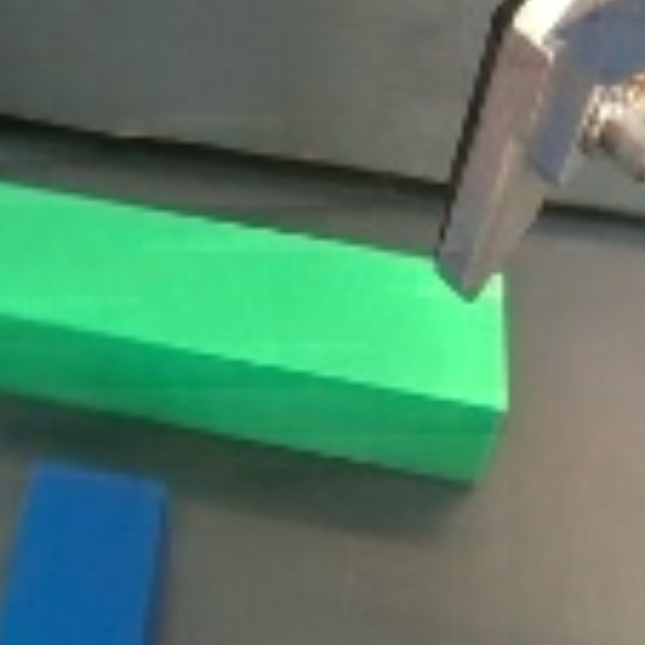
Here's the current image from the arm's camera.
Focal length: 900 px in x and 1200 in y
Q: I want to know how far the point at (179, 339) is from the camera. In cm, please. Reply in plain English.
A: The range from the camera to the point at (179, 339) is 26.6 cm.
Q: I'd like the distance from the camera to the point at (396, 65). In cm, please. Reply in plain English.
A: The point at (396, 65) appears at a camera distance of 32.9 cm.
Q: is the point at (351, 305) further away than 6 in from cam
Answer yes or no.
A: yes
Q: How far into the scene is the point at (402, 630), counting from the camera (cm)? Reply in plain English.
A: The point at (402, 630) appears at a camera distance of 27.5 cm.
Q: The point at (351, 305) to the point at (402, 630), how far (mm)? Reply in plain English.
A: Between the point at (351, 305) and the point at (402, 630), the distance is 73 mm.
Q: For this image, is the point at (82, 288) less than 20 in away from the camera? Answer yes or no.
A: yes
